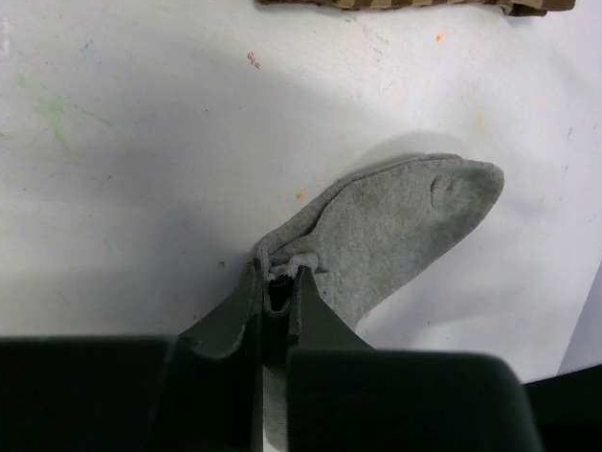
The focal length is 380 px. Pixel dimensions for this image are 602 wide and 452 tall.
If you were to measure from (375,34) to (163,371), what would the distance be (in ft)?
0.541

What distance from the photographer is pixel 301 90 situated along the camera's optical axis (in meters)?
0.145

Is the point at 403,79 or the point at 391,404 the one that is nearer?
the point at 391,404

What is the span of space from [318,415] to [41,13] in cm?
11.4

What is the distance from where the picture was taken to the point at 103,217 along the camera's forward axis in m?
0.115

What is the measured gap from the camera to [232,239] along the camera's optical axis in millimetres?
146

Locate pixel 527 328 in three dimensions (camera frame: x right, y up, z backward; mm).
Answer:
(249, -113, -408)

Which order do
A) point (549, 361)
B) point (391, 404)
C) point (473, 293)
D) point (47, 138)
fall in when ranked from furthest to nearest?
point (549, 361) → point (473, 293) → point (47, 138) → point (391, 404)

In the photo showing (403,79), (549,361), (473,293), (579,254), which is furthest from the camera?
(549,361)

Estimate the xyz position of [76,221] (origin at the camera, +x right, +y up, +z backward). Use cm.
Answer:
(-6.7, 0.1, -11.0)

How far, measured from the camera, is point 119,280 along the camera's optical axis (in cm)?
12.3

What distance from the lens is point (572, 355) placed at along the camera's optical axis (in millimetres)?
581

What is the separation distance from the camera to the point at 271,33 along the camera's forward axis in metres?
0.131

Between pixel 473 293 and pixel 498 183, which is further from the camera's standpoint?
pixel 473 293

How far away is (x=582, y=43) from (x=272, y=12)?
28.3cm

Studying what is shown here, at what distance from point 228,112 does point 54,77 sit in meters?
0.051

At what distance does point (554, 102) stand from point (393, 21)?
0.647 ft

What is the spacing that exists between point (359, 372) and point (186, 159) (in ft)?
0.358

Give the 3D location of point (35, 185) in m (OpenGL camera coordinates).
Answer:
(-0.073, 0.011, -0.102)

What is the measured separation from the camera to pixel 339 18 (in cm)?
14.7

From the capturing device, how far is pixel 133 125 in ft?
0.370

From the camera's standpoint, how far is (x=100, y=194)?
0.370 feet

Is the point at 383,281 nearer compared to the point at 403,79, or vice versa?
the point at 403,79
